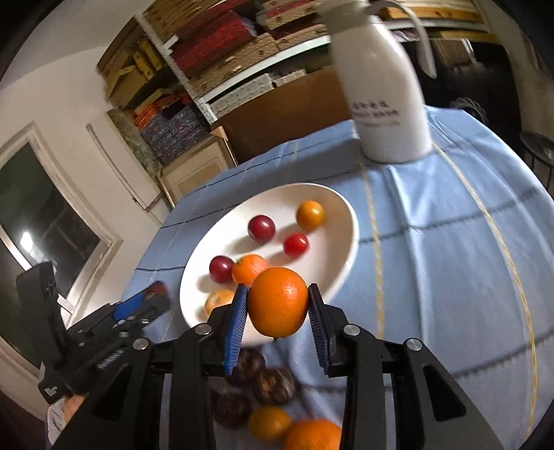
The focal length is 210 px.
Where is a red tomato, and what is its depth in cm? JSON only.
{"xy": [297, 242], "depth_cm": 25.0}
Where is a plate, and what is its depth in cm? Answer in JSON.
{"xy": [325, 264], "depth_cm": 23.4}
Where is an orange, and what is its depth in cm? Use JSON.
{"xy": [277, 296], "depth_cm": 10.6}
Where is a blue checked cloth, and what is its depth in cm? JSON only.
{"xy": [458, 225], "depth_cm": 17.9}
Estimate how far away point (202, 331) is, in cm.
7.3
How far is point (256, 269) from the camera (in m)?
0.237
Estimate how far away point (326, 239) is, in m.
0.261
